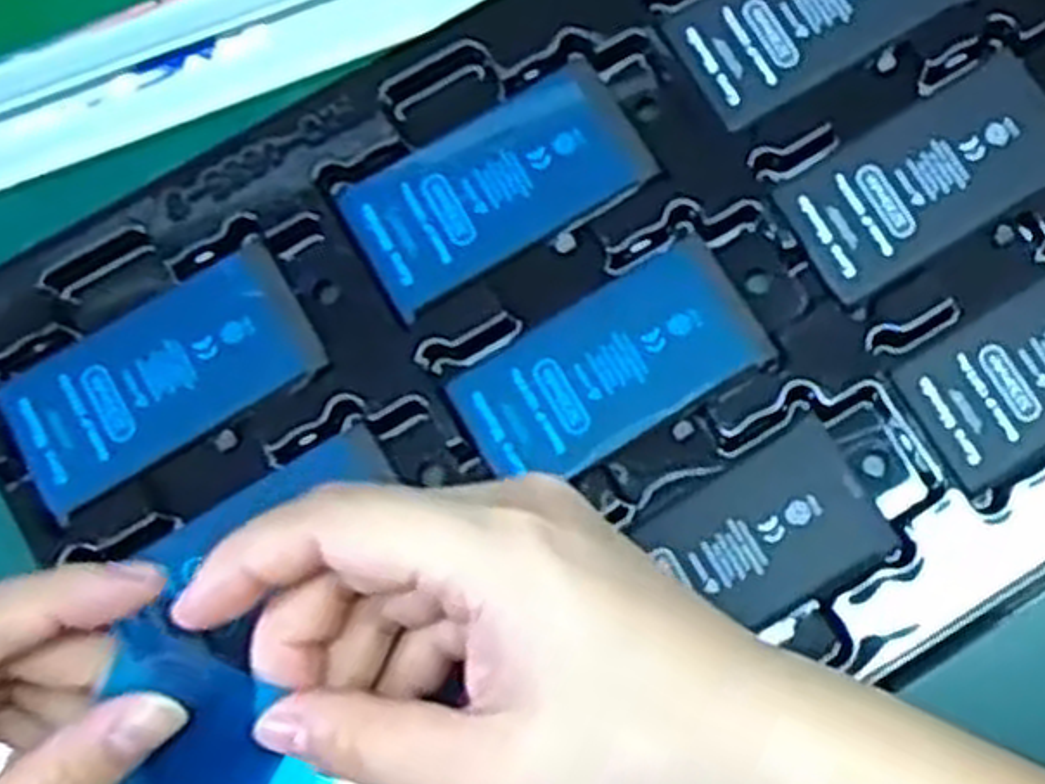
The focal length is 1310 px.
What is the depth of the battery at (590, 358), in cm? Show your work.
Edges: (477, 449), (736, 290)
Real size ≈ 8.5 cm
Apparent size = sqrt((736 - 477)^2 + (449 - 290)^2) = 304 px
Distance from the camera = focal length * real size / apparent size = 1310 * 8.5 / 304 = 36.6 cm
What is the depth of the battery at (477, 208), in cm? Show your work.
Edges: (365, 257), (622, 113)
Real size ≈ 8.5 cm
Apparent size = sqrt((622 - 365)^2 + (257 - 113)^2) = 295 px
Distance from the camera = focal length * real size / apparent size = 1310 * 8.5 / 295 = 37.7 cm
